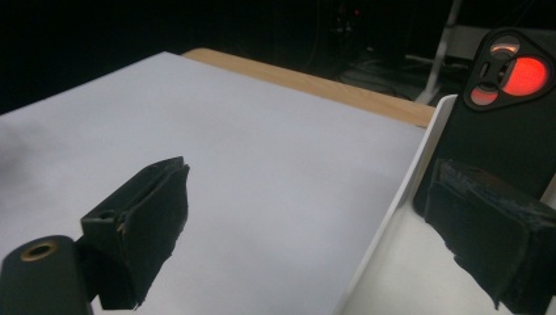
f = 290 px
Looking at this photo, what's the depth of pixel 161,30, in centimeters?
130.9 centimeters
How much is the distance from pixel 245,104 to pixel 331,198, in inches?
8.7 inches
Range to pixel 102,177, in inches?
12.9 inches
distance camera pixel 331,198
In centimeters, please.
28.7 centimeters
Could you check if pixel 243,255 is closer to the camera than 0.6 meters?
yes
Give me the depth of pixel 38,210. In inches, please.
11.6 inches
